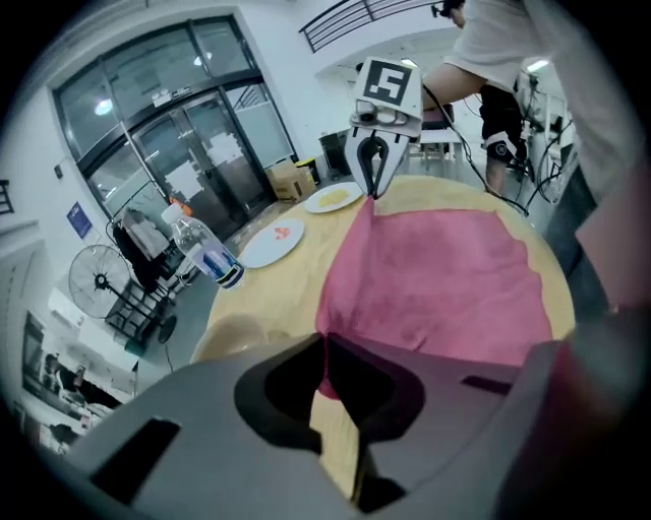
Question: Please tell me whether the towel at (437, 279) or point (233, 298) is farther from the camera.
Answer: point (233, 298)

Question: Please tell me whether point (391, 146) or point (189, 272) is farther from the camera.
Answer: point (189, 272)

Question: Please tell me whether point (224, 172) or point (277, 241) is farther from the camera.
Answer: point (224, 172)

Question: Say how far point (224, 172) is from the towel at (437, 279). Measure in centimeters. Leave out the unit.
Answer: 327.1

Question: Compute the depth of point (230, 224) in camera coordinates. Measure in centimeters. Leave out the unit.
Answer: 264.5

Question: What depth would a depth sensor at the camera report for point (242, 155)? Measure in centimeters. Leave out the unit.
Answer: 237.5

